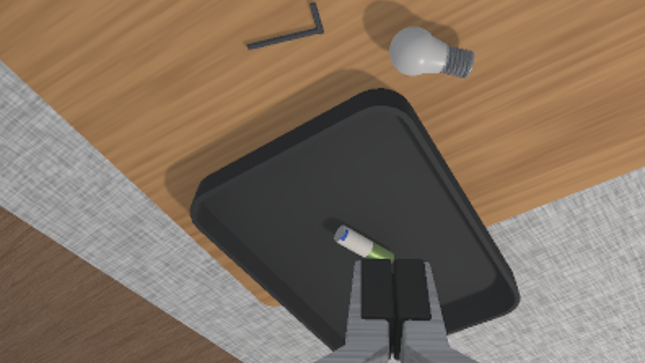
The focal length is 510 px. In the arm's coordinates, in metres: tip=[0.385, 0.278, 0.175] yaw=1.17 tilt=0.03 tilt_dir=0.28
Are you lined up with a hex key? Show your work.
Hex key: pixel (295, 34)
Going straight down, the gripper lands at: (370, 18)
Error right in the image ~ -0.044 m
Error up in the image ~ -0.009 m
Image right, in the arm's axes = (cos(yaw), sin(yaw)) = (cos(1.17), sin(1.17)) = (0.390, 0.921)
Image up, in the arm's axes = (-sin(yaw), cos(yaw)) = (-0.921, 0.390)
Move = error right * image right + error up * image up = -0.044 * (0.390, 0.921) + (-0.009) * (-0.921, 0.390) = (-0.009, -0.044) m
Target = tip + move = (0.385, 0.278) + (-0.009, -0.044) = (0.376, 0.234) m
Length of the move = sqrt((-0.009)**2 + (-0.044)**2) = 0.045 m
Lined up (within 0.02 m)? 0.045 >= 0.02, so no
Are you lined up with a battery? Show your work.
Battery: pixel (360, 244)
Going straight down, the gripper lands at: (370, 18)
Error right in the image ~ -0.002 m
Error up in the image ~ -0.171 m
Image right, in the arm's axes = (cos(yaw), sin(yaw)) = (cos(1.17), sin(1.17)) = (0.390, 0.921)
Image up, in the arm's axes = (-sin(yaw), cos(yaw)) = (-0.921, 0.390)
Move = error right * image right + error up * image up = -0.002 * (0.390, 0.921) + (-0.171) * (-0.921, 0.390) = (0.157, -0.069) m
Target = tip + move = (0.385, 0.278) + (0.157, -0.069) = (0.542, 0.209) m
Length of the move = sqrt(0.157**2 + (-0.069)**2) = 0.171 m
Lined up (within 0.02 m)? 0.171 >= 0.02, so no
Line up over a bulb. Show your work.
Bulb: pixel (429, 54)
Going straight down, the gripper lands at: (370, 18)
Error right in the image ~ 0.033 m
Error up in the image ~ -0.011 m
Image right, in the arm's axes = (cos(yaw), sin(yaw)) = (cos(1.17), sin(1.17)) = (0.390, 0.921)
Image up, in the arm's axes = (-sin(yaw), cos(yaw)) = (-0.921, 0.390)
Move = error right * image right + error up * image up = 0.033 * (0.390, 0.921) + (-0.011) * (-0.921, 0.390) = (0.023, 0.026) m
Target = tip + move = (0.385, 0.278) + (0.023, 0.026) = (0.408, 0.304) m
Length of the move = sqrt(0.023**2 + 0.026**2) = 0.035 m
Already lined up (within 0.02 m)? 0.035 >= 0.02, so no
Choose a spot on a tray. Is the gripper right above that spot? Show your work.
Tray: pixel (362, 197)
Going straight down, the gripper lands at: (370, 18)
Error right in the image ~ -0.002 m
Error up in the image ~ -0.134 m
Image right, in the arm's axes = (cos(yaw), sin(yaw)) = (cos(1.17), sin(1.17)) = (0.390, 0.921)
Image up, in the arm's axes = (-sin(yaw), cos(yaw)) = (-0.921, 0.390)
Move = error right * image right + error up * image up = -0.002 * (0.390, 0.921) + (-0.134) * (-0.921, 0.390) = (0.123, -0.054) m
Target = tip + move = (0.385, 0.278) + (0.123, -0.054) = (0.508, 0.224) m
Length of the move = sqrt(0.123**2 + (-0.054)**2) = 0.134 m
Lined up (within 0.02 m)? 0.134 >= 0.02, so no
